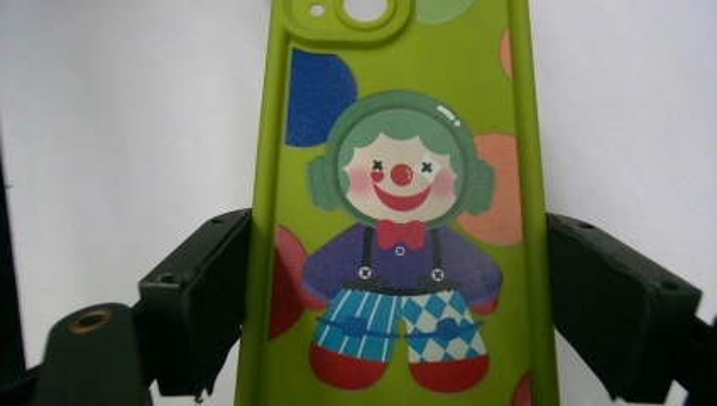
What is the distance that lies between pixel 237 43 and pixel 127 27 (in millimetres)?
63

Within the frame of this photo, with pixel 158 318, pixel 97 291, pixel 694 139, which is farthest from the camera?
pixel 694 139

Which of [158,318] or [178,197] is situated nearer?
[158,318]

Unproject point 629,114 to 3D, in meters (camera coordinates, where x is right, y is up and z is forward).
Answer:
(0.141, 0.046, 0.190)

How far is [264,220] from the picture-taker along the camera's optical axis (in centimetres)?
8.2

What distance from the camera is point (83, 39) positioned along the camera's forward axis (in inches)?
7.82

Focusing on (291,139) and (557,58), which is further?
(557,58)

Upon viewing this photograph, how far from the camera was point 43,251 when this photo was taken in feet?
0.541

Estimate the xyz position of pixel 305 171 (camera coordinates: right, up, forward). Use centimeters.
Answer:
(-1.2, 0.7, 8.5)

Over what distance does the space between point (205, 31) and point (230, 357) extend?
169 mm

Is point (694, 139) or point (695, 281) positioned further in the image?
point (694, 139)

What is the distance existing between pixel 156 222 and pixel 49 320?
58 millimetres

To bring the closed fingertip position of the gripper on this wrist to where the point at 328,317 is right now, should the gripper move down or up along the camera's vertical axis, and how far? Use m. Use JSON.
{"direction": "down", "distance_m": 0.017}

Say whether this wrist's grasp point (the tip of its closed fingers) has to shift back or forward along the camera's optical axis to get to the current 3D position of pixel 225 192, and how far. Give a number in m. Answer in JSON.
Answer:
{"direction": "forward", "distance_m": 0.061}

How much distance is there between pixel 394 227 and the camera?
0.081 m

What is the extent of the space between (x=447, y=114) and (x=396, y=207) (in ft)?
0.086

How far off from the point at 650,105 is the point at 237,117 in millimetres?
214

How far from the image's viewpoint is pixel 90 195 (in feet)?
0.565

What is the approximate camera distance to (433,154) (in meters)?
0.085

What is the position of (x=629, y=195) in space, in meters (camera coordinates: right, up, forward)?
(0.131, 0.004, 0.176)

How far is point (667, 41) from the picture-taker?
0.204 m

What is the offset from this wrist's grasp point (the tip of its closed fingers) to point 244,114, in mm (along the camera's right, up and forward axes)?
(-66, 51, 73)

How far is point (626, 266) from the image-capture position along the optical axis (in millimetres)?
61

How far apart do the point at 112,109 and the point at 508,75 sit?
189 mm

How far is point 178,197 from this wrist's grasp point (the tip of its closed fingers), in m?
0.111

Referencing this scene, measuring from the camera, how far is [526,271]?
0.262 feet

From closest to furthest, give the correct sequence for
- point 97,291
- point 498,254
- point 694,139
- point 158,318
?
1. point 158,318
2. point 498,254
3. point 97,291
4. point 694,139
